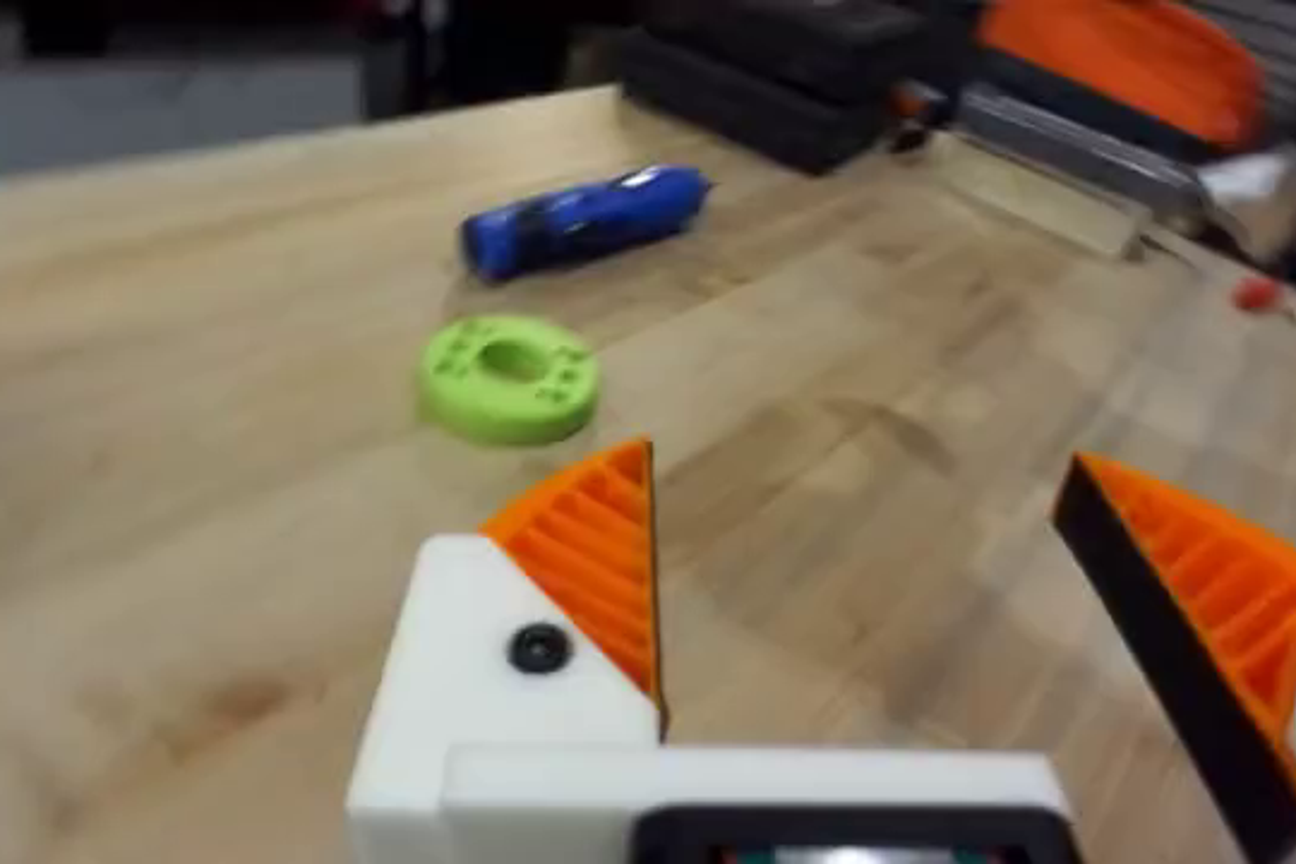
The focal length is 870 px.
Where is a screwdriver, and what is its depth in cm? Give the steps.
Location: (584, 219)
Edge pixels: (577, 185), (595, 257)
Size in pixels = √((595 − 577)² + (257 − 185)²) = 74 px
Actual size ≈ 4.8 cm
Distance = focal length × actual size / size in pixels = 870 × 4.8 / 74 = 56.4 cm
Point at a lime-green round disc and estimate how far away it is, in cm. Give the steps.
Location: (510, 380)
Edge pixels: (418, 380), (598, 380)
Size in pixels = 598 − 418 = 180 px
Actual size ≈ 8.9 cm
Distance = focal length × actual size / size in pixels = 870 × 8.9 / 180 = 43.0 cm
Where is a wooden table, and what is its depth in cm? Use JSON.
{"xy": [157, 481], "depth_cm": 36.3}
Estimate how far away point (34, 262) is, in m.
0.462
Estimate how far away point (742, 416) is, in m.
0.485
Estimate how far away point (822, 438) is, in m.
0.485
